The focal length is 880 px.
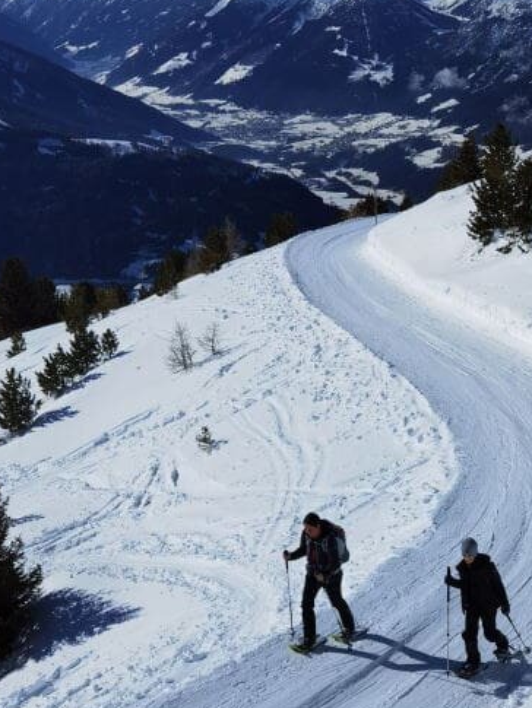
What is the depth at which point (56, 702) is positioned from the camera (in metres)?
10.9

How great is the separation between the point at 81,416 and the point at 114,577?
12740 millimetres

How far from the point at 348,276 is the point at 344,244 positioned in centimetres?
1046

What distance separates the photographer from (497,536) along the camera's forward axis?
1301cm

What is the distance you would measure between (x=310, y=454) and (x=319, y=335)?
949 cm

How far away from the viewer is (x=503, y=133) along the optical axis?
118ft

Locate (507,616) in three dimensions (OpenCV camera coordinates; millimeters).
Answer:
(2649, 2861, 9622)

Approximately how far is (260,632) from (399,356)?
13153 millimetres

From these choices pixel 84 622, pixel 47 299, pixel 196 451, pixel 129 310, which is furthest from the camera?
pixel 47 299

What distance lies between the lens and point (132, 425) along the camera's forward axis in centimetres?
2380

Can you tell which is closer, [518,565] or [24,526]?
[518,565]

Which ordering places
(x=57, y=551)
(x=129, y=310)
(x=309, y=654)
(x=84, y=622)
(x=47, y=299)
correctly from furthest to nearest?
(x=47, y=299)
(x=129, y=310)
(x=57, y=551)
(x=84, y=622)
(x=309, y=654)

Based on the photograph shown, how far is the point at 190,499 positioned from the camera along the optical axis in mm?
17698

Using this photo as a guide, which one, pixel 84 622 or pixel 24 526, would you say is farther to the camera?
pixel 24 526

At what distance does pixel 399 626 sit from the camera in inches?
435

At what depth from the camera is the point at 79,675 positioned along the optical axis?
11.5m

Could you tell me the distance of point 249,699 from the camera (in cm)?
998

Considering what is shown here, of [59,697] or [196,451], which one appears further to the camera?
[196,451]

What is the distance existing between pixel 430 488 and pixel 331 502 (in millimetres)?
1752

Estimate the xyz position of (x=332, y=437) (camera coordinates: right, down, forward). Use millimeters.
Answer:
(1441, 1751, 18846)

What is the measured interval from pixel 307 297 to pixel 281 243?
23273 mm

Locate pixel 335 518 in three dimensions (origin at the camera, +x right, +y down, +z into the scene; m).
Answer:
(1.19, 2.74, 14.90)

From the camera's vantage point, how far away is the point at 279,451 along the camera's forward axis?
61.6ft
